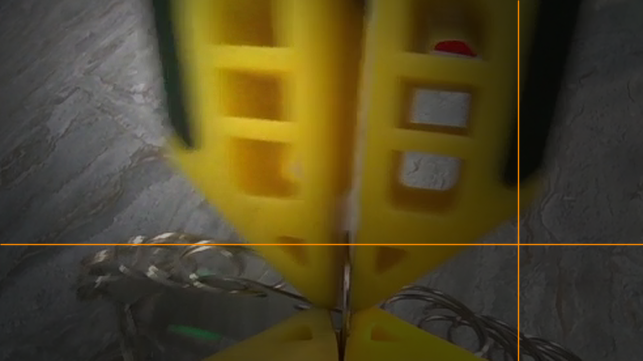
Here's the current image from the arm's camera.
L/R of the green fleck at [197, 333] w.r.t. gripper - Left
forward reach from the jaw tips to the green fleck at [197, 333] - 144 mm
